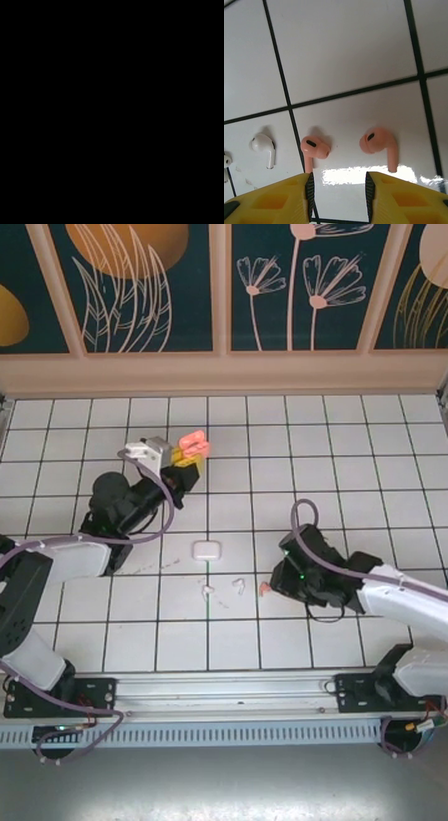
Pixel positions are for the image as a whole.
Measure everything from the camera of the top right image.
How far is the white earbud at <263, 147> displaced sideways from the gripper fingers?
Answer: left 64 mm
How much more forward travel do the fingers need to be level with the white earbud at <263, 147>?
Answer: 60 mm
